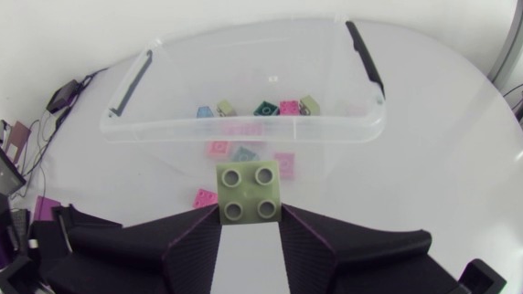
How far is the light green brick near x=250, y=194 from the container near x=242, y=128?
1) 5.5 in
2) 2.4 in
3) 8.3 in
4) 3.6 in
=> 2)
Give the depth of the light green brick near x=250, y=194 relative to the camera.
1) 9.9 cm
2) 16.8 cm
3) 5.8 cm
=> 1)
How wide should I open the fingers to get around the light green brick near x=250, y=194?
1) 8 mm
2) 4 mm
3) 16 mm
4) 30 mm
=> 4)
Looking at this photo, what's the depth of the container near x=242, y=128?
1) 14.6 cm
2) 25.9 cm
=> 1)
